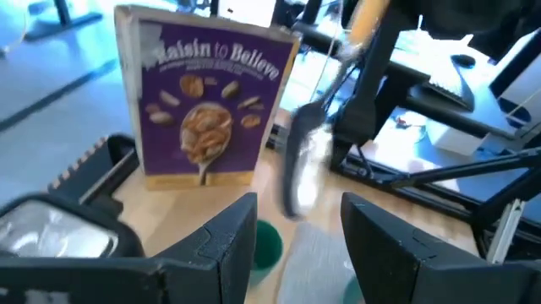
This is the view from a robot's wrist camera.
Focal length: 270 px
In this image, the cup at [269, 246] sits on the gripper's left.
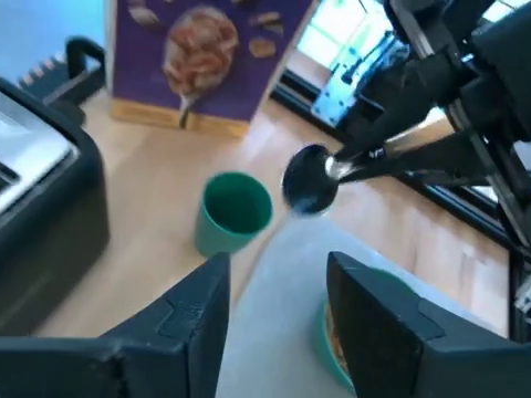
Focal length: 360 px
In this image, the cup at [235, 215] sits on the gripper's left.
